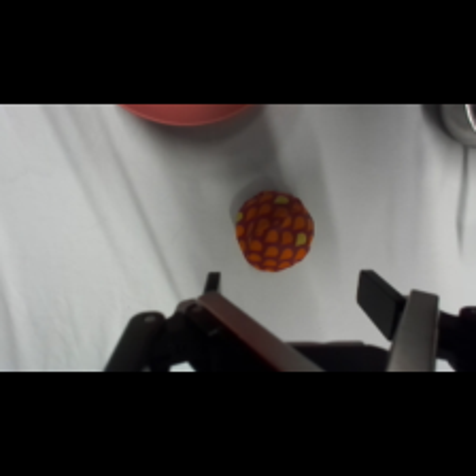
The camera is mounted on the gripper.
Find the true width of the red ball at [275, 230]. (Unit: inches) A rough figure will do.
3
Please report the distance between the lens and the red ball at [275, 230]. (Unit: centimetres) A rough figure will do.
22
